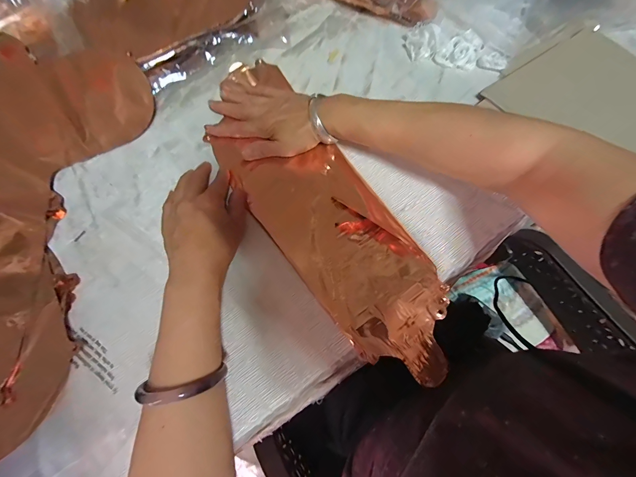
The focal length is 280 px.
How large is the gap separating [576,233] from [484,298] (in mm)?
371

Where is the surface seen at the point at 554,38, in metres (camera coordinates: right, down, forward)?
(0.354, -0.299, 0.423)

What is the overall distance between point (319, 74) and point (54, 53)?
32.9cm

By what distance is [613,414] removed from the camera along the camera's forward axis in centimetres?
17.9

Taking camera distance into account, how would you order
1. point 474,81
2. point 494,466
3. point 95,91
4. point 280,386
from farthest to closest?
point 474,81
point 95,91
point 280,386
point 494,466

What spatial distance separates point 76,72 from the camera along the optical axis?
1.147 ft

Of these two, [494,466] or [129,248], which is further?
[129,248]

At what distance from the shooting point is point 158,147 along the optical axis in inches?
14.36

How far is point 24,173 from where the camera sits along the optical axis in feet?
1.100

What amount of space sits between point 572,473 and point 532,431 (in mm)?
30

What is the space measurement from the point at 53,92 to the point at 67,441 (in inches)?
15.21

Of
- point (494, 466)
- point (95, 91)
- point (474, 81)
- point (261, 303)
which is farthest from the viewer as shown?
point (474, 81)

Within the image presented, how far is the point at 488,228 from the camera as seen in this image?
0.334m

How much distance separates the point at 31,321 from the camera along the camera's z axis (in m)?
0.290

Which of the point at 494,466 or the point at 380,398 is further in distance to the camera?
the point at 380,398

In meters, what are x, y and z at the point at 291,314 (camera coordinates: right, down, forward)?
(-0.029, 0.083, 0.307)

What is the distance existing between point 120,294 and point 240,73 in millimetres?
324

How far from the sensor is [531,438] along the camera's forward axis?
0.198 metres

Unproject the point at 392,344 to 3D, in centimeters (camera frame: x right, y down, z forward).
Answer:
(7.6, 10.8, 28.7)

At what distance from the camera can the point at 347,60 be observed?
41.5cm

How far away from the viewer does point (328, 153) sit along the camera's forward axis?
14.48 inches

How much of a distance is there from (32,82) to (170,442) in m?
0.434

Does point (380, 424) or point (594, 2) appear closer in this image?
point (380, 424)
